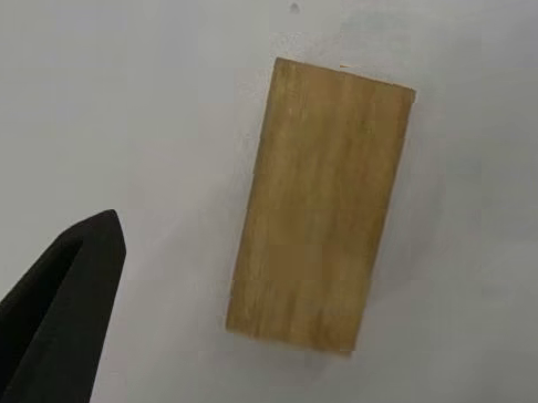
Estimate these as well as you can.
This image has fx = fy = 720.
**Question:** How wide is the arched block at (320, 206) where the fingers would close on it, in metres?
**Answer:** It's about 0.03 m across.

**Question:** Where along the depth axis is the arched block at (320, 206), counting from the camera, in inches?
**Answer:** Roughly 6 in.

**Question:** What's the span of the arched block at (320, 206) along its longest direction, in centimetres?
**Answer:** It measures roughly 6 cm.

